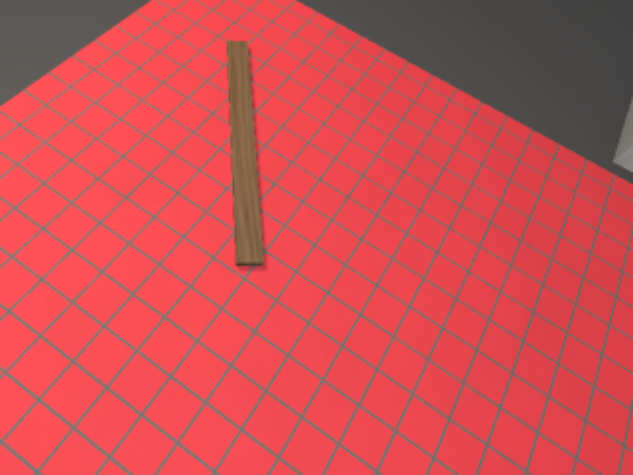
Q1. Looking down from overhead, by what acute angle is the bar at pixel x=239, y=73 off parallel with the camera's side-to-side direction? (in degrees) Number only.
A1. 83

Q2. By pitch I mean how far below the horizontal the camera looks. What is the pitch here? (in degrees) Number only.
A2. 59

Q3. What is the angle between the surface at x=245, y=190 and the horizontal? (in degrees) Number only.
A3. 1

